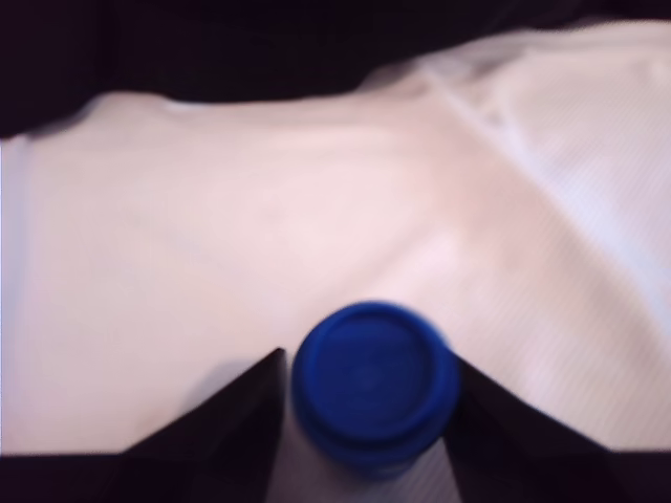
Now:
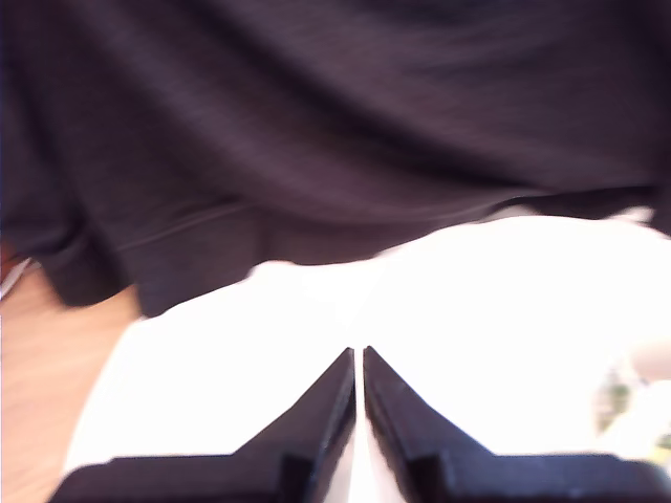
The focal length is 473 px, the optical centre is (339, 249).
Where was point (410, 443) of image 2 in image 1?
on the gripper
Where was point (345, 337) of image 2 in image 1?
[313, 262]
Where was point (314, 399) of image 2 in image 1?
on the gripper
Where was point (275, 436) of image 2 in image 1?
on the gripper
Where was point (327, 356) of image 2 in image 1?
[277, 303]
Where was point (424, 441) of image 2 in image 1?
on the gripper
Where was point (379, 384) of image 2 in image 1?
on the gripper
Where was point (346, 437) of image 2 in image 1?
on the gripper
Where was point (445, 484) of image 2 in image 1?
on the gripper
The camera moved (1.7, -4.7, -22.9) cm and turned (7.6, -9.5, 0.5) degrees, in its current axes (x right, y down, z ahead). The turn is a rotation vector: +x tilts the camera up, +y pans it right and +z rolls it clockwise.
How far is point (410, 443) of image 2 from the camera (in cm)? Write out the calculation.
In image 1: it moves with the camera, so can't triangulate
Depth ≈ 8.2 cm
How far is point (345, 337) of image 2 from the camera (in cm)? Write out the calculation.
In image 1: (313, 262)
Lens distortion: small
With the camera's turn undone = (313, 262) rotated by (-7.6, 9.5, -0.5) degrees = (392, 326)
Disparity in x = 392 - 345 = 47 px
Pixels from centre = 392 - 339 = 53 px
Depth = (focal length · move right - pixels from centre · move ahead) / disparity = (473 · 1.7 - 53 · (-22.9)) / 47 = (804.1 - (-1213.7)) / 47 = 2017.8 / 47 = 42.9 cm
